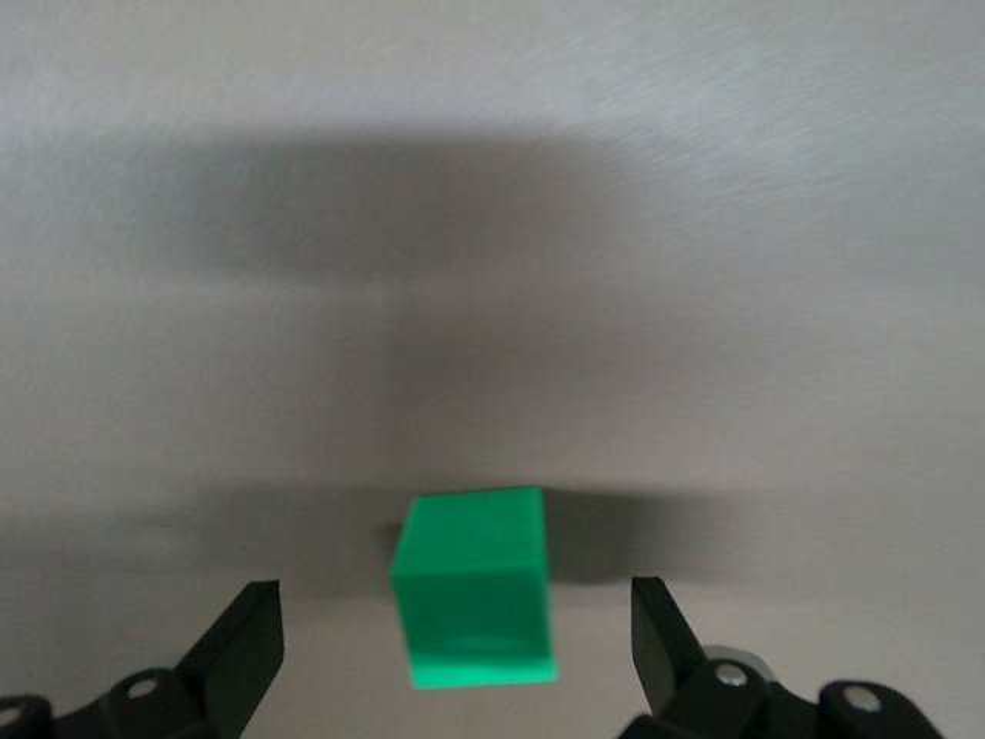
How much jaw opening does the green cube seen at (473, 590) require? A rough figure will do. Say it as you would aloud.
thirty-six millimetres
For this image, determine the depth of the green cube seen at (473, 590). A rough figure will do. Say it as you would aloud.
one hundred thirty-six millimetres
